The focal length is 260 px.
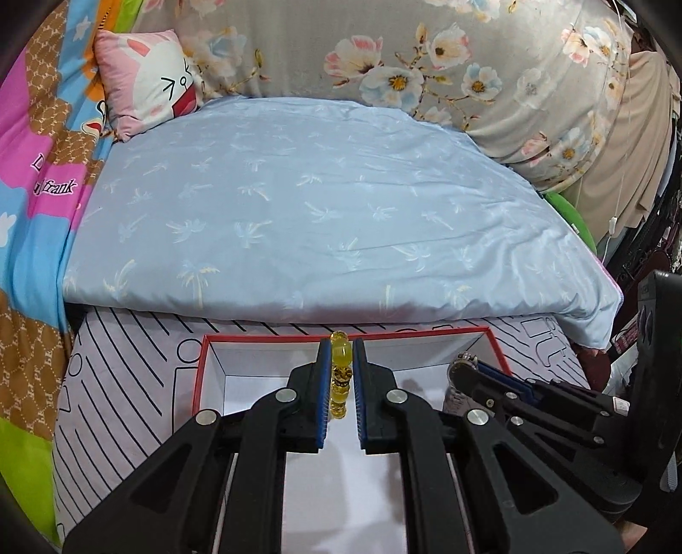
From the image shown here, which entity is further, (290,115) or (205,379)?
(290,115)

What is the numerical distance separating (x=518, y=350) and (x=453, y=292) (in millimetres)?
126

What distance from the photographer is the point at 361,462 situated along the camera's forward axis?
16.5 cm

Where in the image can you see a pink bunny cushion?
(149, 81)

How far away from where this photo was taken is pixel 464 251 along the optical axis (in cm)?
32.6

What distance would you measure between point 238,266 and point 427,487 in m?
0.232

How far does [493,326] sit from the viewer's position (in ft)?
0.944

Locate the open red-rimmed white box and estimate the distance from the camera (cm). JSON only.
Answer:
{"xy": [273, 339], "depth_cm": 16.6}

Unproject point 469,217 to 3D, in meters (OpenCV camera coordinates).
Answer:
(0.224, -0.104, 0.413)

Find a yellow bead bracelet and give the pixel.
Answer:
[340, 375]

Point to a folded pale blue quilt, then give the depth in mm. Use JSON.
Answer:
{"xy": [320, 213], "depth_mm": 318}

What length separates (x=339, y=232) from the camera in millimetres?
300

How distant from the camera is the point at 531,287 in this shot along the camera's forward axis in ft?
1.044

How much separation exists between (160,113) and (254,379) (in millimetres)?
715

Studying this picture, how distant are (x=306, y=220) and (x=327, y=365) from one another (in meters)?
0.232

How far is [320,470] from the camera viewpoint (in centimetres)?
15.6

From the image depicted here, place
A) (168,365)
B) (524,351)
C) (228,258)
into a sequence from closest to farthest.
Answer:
(168,365) < (228,258) < (524,351)

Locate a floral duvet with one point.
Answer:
[469, 64]

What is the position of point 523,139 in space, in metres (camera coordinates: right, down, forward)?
(0.743, -0.560, 0.769)

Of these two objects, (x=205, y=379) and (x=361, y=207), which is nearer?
(x=205, y=379)

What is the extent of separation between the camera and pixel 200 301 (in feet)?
0.667

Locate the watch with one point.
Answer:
[456,400]

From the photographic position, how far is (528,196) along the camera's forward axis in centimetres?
70.3
